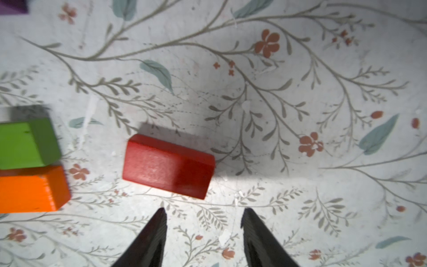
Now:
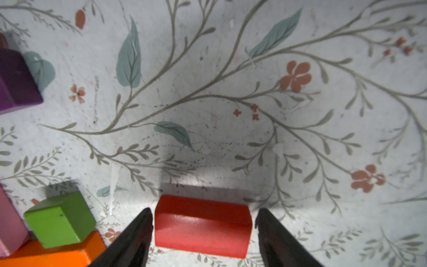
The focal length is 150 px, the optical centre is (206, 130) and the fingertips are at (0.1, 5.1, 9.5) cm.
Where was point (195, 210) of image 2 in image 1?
[165, 148]
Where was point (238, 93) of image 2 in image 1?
[220, 48]
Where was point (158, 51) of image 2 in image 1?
out of view
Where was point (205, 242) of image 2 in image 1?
[170, 179]
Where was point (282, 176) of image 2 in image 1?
[246, 132]
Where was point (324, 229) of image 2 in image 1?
[274, 186]
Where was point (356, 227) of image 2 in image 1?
[298, 187]
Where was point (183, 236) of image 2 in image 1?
[150, 171]
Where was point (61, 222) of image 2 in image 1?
[25, 140]
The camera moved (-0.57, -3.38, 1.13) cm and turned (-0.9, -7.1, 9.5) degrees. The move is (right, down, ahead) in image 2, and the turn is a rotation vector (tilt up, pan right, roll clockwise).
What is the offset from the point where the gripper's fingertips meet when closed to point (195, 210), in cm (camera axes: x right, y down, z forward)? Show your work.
Match in image 1: (165, 148)
Lens distortion: small
Without the rotation = (165, 148) rotated by (0.9, 7.1, -9.5) degrees = (188, 150)
Disparity in y = 150 − 210 = -60 px
Pixels from centre = 150 − 130 = 20 px
Depth = (focal length × move down − pixels from centre × move ahead) ÷ disparity = (150 × (-3.38) − 20 × 1.13) ÷ (-60) = (-507 − 22.6) ÷ (-60) = -529.6 ÷ (-60) = 8.8 cm
Right of the camera ≈ -0.7 cm
Down from the camera ≈ 4.4 cm
Offset = (right, down, depth) − fingertips = (-0.7, 4.4, 8.8) − (0.1, 5.1, 9.5) = (-0.8, -0.7, -0.7) cm
Between the fingers? yes
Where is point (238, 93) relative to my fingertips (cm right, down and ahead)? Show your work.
Match in image 1: (220, 48)
Lens distortion: small
Without the rotation = (220, 48) rotated by (0.9, 7.1, -9.5) degrees = (225, 41)
Disparity in y = 41 − 93 = -52 px
Pixels from centre = 41 − 130 = -89 px
Depth = (focal length × move down − pixels from centre × move ahead) ÷ disparity = (150 × (-3.38) − (-89) × 1.13) ÷ (-52) = (-507 − (-100.57)) ÷ (-52) = -406.43 ÷ (-52) = 7.8 cm
Right of the camera = (x − centre x) × depth ÷ focal length = (238 − 206) × 7.8 ÷ 150 = 1.7 cm
Down from the camera = (y − centre y) × depth ÷ focal length = (93 − 130) × 7.8 ÷ 150 = -1.9 cm
Offset = (right, down, depth) − fingertips = (1.7, -1.9, 7.8) − (0.1, 5.1, 9.5) = (1.6, -7.0, -1.7) cm
Between the fingers? no
